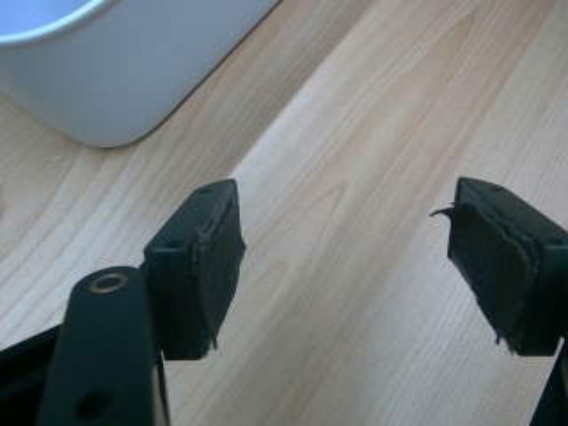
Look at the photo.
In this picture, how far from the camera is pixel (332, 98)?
about 20.9 centimeters
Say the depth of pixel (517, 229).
about 7.5 centimeters
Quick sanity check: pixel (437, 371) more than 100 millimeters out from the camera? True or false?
true
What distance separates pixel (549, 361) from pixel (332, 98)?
about 16.6 centimeters
